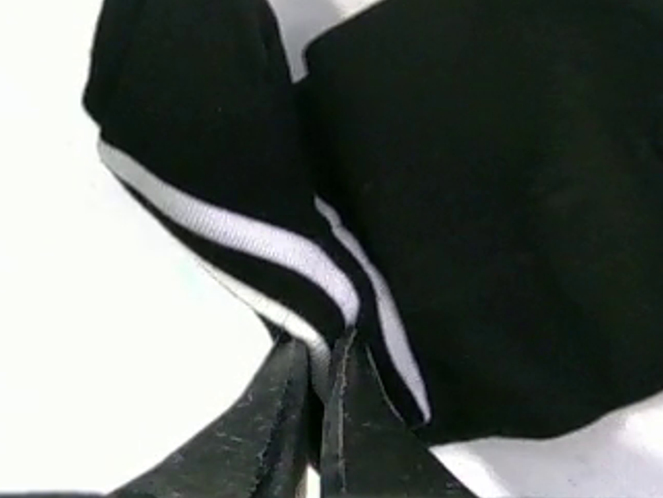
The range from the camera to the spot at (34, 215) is 215 mm.
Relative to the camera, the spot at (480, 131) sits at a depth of 137 mm.
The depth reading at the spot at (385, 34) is 142 mm.
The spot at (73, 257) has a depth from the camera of 210 mm.
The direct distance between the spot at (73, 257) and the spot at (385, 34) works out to 109 mm.
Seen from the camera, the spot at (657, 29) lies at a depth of 119 mm.
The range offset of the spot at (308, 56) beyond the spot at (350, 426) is 53 mm.
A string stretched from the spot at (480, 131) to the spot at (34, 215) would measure 130 mm.
